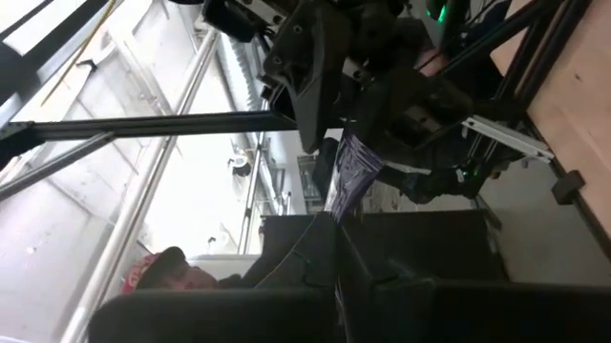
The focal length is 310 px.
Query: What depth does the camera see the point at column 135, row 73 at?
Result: 291.5 cm
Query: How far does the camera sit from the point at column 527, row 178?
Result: 184.5 cm
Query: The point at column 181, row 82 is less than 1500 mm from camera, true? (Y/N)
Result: N
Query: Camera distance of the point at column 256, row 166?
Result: 471.9 cm
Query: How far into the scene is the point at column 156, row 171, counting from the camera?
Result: 309.5 cm
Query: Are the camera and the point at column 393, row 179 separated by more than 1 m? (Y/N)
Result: N
